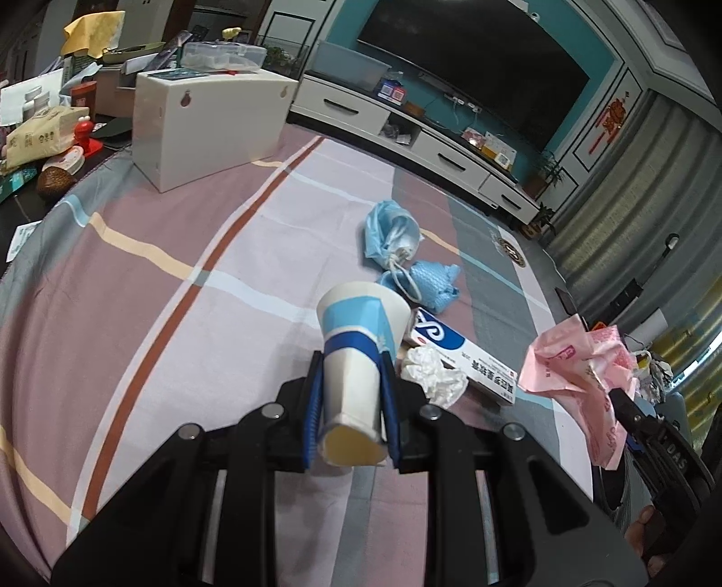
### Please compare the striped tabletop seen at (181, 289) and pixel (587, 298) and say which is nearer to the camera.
the striped tabletop seen at (181, 289)

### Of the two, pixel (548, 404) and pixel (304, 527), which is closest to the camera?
pixel (304, 527)

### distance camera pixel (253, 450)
57 mm

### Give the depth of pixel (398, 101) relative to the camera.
1529 mm

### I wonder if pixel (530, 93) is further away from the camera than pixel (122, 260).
yes

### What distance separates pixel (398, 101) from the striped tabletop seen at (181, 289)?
1902 mm

